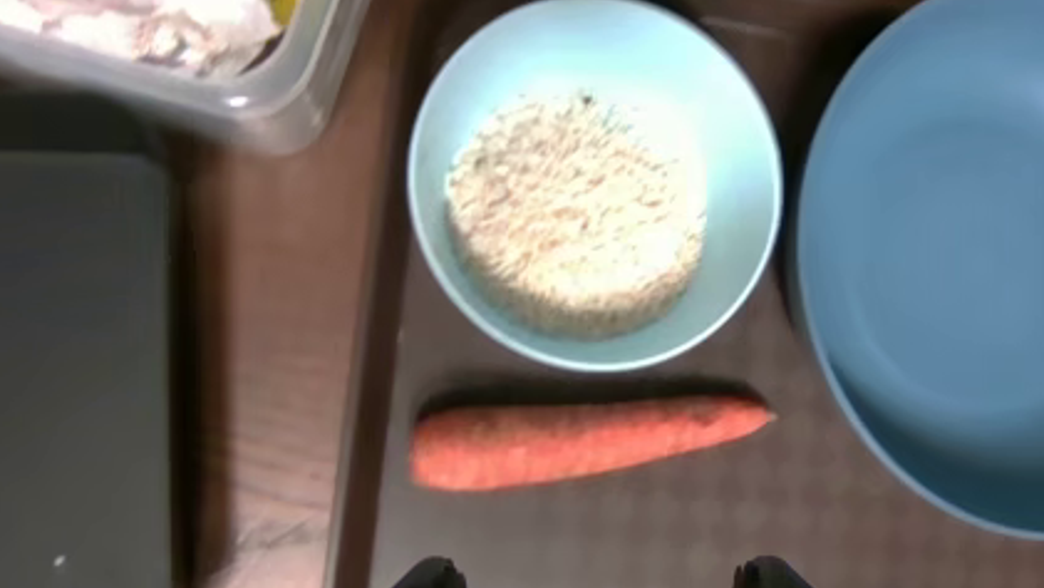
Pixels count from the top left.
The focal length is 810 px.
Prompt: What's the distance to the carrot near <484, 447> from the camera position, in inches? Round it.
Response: 10 in

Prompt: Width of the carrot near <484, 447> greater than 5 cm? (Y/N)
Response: N

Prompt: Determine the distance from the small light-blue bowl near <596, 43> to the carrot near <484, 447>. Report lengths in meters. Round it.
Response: 0.14 m

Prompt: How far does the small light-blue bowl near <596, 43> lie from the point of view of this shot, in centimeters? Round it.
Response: 27 cm

